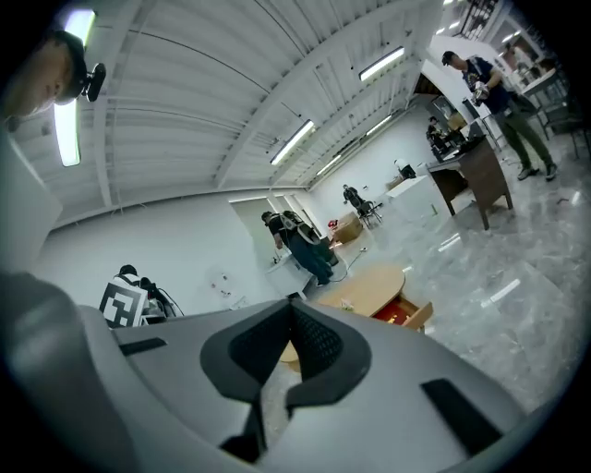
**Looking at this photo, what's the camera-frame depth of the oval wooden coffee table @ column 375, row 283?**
32.8 inches

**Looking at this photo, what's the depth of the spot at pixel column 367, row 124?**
145.3 inches

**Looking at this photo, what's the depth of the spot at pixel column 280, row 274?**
96.8 inches

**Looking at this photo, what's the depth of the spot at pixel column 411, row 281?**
43.6 inches

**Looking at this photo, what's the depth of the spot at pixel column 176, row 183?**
76.1 inches

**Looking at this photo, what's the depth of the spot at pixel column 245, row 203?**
134.2 inches

